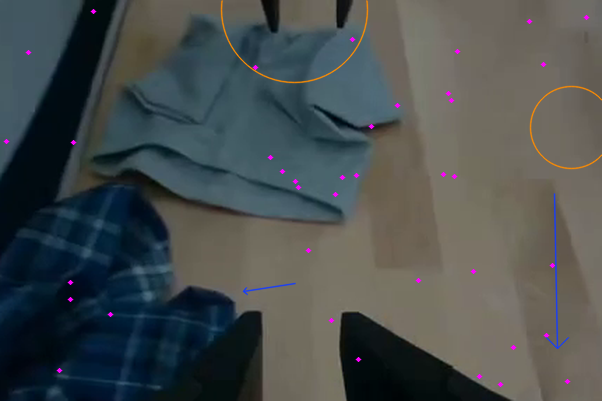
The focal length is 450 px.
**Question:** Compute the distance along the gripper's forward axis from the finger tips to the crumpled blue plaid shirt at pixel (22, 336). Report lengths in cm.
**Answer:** 9.1 centimetres forward.

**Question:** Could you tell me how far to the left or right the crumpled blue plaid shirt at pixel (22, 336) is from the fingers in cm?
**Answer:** Just about 12.4 centimetres to the left.

